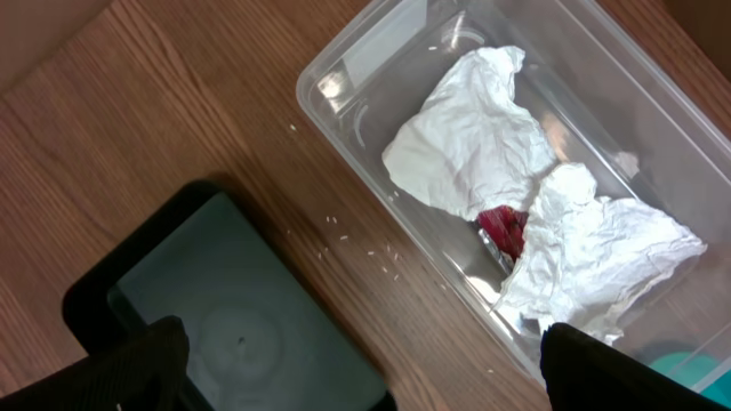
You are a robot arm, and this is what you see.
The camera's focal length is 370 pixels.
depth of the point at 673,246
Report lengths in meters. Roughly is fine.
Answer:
roughly 0.31m
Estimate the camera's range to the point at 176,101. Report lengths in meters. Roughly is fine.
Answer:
roughly 0.36m
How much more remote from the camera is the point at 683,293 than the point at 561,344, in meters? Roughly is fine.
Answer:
roughly 0.24m
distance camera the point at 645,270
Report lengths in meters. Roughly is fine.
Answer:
roughly 0.32m
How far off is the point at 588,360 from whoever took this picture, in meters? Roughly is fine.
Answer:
roughly 0.08m
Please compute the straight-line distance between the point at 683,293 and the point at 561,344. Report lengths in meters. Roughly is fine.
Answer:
roughly 0.34m
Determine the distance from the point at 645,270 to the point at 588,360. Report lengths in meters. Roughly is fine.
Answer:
roughly 0.31m
